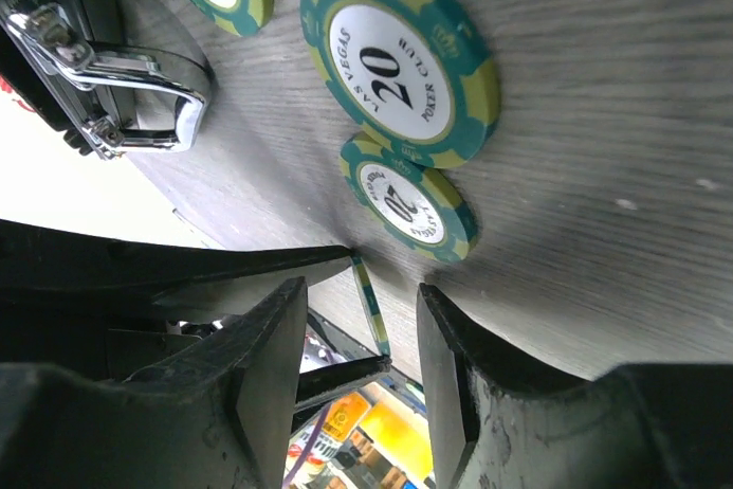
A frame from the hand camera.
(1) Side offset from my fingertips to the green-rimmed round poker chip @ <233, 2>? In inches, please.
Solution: 1.0 in to the left
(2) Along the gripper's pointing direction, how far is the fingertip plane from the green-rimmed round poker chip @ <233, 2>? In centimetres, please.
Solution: 1.5 cm
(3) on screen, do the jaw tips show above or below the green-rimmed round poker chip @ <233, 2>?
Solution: below
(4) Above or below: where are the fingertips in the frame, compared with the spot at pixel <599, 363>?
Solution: above
